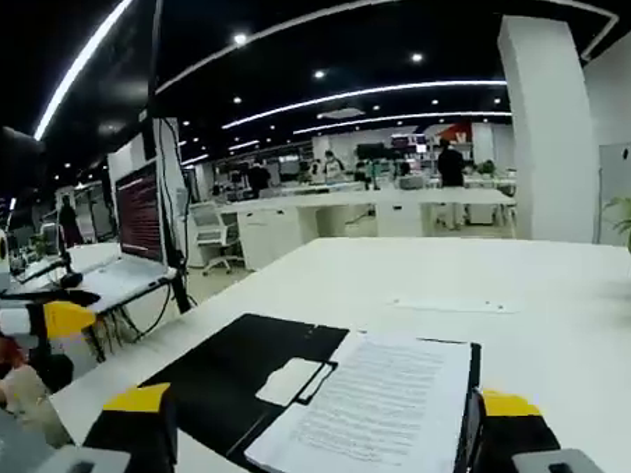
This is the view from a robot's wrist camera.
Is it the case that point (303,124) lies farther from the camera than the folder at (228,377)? yes
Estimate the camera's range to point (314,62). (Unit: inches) ~156.8 inches
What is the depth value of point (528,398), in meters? ~0.260 meters
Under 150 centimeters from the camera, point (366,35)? no
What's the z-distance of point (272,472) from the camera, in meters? ~0.230 meters
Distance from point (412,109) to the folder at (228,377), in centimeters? ~665.7 centimeters
